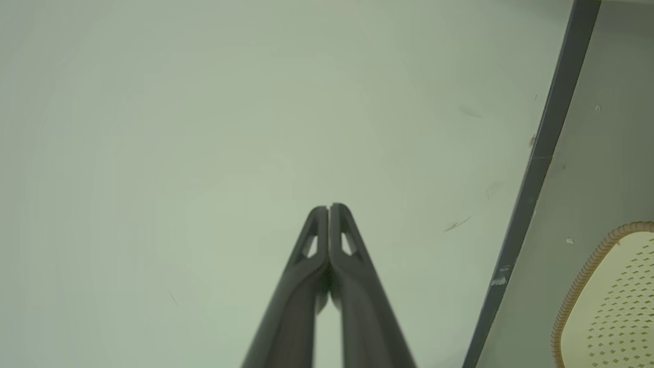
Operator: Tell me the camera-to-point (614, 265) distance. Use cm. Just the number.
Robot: 37.6
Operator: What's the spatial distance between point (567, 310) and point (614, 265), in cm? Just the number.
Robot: 8.7
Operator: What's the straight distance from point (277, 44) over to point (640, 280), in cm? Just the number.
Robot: 55.2
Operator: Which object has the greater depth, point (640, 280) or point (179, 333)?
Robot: point (179, 333)
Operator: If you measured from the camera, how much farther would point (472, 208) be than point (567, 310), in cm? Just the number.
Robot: 26.7
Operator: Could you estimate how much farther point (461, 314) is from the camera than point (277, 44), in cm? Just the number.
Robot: 42.7
